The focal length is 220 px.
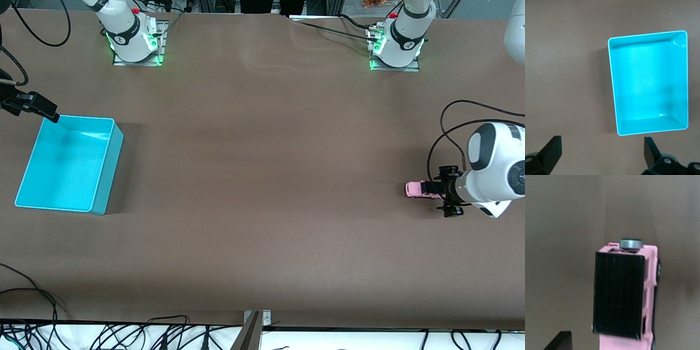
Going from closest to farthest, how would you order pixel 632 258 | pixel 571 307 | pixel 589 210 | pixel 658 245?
pixel 632 258 → pixel 658 245 → pixel 589 210 → pixel 571 307

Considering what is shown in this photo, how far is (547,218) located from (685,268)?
15.8 cm

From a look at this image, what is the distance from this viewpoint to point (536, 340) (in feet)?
0.923

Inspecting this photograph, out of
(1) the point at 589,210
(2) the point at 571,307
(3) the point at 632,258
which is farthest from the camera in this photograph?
(2) the point at 571,307

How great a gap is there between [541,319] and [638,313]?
0.140 metres

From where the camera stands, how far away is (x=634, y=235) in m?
0.226

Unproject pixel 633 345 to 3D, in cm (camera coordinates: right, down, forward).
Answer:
(1.9, 7.4, 20.2)

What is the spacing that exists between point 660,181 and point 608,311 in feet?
0.432

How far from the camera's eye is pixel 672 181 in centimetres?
20.7

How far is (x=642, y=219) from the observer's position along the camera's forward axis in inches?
8.74

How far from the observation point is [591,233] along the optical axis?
24.2 centimetres

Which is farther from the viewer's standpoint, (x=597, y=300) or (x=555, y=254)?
(x=555, y=254)

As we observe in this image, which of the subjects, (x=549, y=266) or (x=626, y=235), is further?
(x=549, y=266)

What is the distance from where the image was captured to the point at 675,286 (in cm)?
21.9

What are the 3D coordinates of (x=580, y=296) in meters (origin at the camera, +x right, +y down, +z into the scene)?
(-0.034, 0.037, 0.256)

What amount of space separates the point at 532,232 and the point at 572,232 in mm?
47

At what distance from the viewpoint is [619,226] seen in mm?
231

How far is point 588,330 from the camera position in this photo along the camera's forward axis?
0.258m

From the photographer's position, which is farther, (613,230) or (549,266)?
(549,266)

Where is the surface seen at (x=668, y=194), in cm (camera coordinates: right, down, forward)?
(5.5, -6.6, 21.0)

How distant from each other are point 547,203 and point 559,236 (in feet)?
0.125

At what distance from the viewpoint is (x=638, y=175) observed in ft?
0.715

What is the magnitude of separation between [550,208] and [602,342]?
0.151 m
